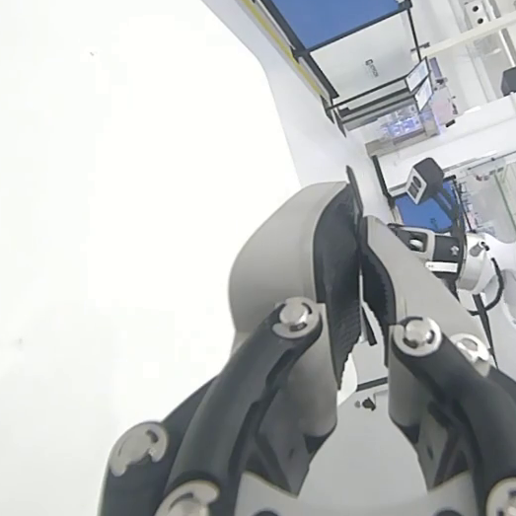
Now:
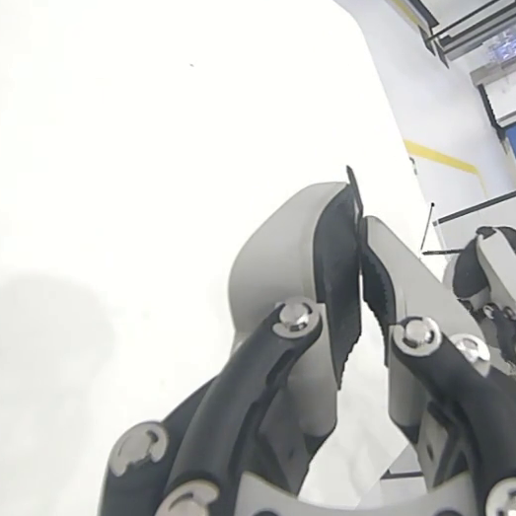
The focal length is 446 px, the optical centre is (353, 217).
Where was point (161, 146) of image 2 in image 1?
[51, 115]
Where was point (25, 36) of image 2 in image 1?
out of view
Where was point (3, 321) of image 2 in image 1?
out of view
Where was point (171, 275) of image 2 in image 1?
[44, 237]
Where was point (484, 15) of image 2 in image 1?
[380, 95]
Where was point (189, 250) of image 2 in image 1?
[68, 218]
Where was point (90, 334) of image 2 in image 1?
out of view
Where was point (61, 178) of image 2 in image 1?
out of view
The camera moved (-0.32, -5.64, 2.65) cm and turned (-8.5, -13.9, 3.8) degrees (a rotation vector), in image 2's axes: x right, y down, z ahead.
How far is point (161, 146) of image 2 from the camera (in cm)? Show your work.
Same point in image 1: (51, 115)
Lens distortion: small
Without the rotation = (51, 115) rotated by (8.5, 13.9, -3.8) degrees = (173, 75)
Disparity in y = 75 - 146 = -71 px
Pixels from centre = 75 - 217 = -142 px
Depth = (focal length * move down - pixels from centre * move ahead) / disparity = (446 * (-5.64) - (-142) * 2.65) / (-71) = (-2515.44 - (-376.3)) / (-71) = -2139.14 / (-71) = 30.1 cm
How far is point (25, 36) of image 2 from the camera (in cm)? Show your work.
Same point in image 1: out of view, so can't triangulate
Depth ~ 24.5 cm
